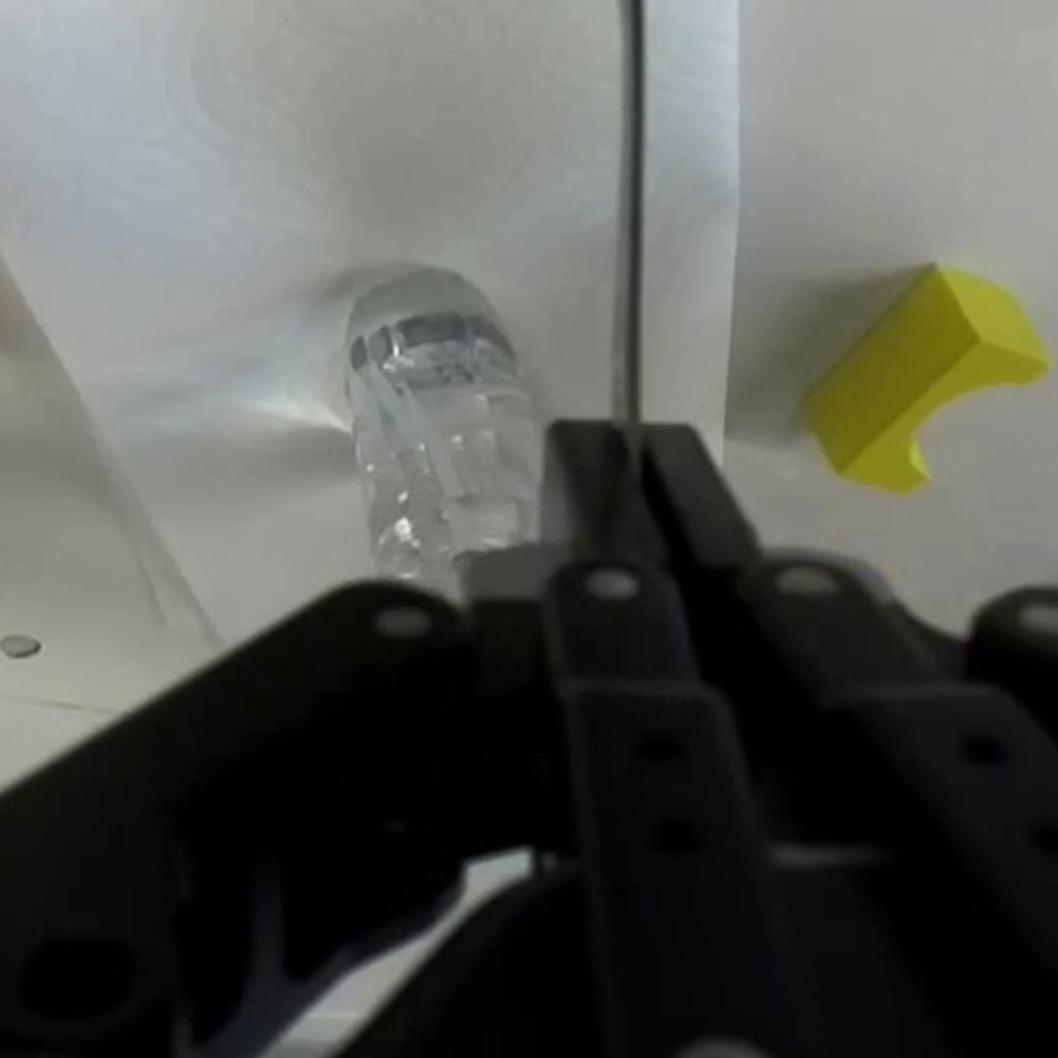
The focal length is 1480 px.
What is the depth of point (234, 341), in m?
0.395
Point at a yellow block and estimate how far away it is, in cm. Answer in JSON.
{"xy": [952, 345], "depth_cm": 39.8}
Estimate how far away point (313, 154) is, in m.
0.350
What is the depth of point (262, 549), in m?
0.469
